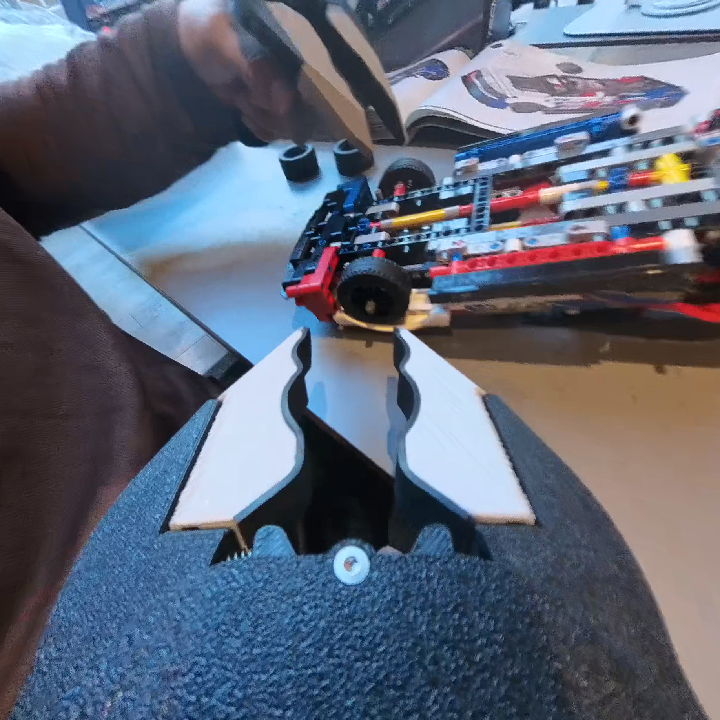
Prompt: Tell which is farther away: the brown sleeve seen at (100,129) or point (573,297).
Response: brown sleeve seen at (100,129)

Prompt: Tell which is farther away: point (479,6) or point (588,283).
Response: point (479,6)

Prompt: Tell which is farther away: point (532,335) or point (142,177).
Response: point (142,177)

Prompt: Tell which is farther away: point (548,241) or point (236,513).
Response: point (548,241)

Prompt: Kindly provide the distance between the brown sleeve seen at (100,129) and point (548,241). In centimetres, please.
Response: 37.6

Prompt: From point (142,177), how far is point (236,513)? In centimetres, please.
Response: 38.2

Prompt: how far between point (573,297) and point (479,6)
In centimetres, please.
Response: 46.8

